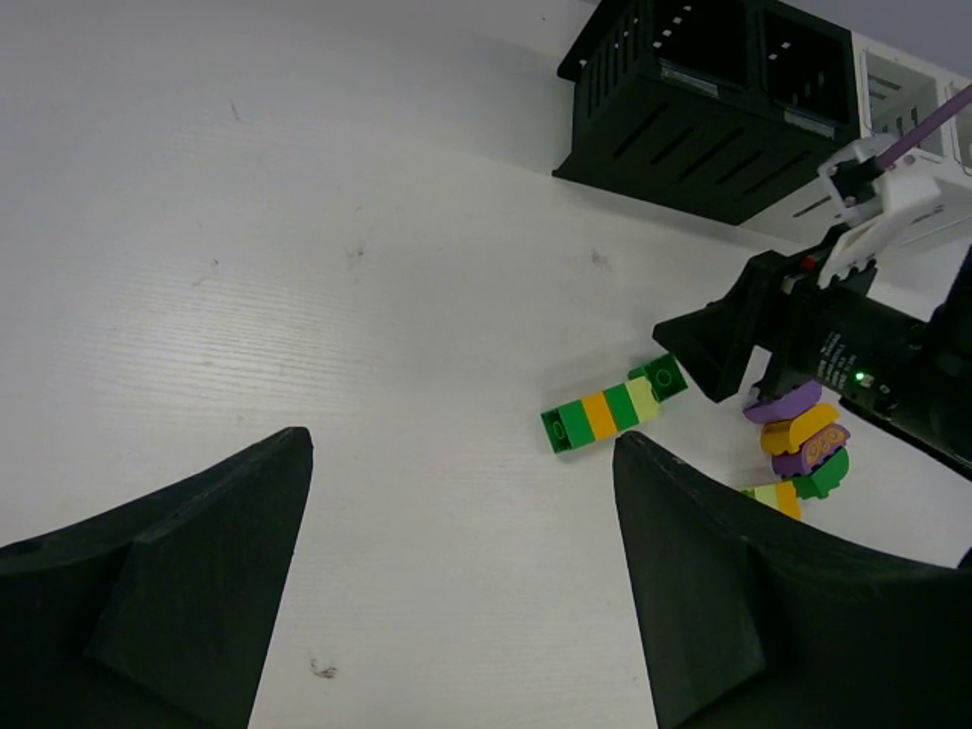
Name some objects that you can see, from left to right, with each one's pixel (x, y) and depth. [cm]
1. green block: [568, 427], 41.1 cm
2. orange block: [599, 413], 42.0 cm
3. green and yellow block: [602, 415], 42.0 cm
4. green block: [624, 415], 42.6 cm
5. black plastic crate: [720, 110], 39.5 cm
6. orange block: [778, 438], 48.0 cm
7. purple block: [819, 448], 47.5 cm
8. green block: [826, 477], 47.2 cm

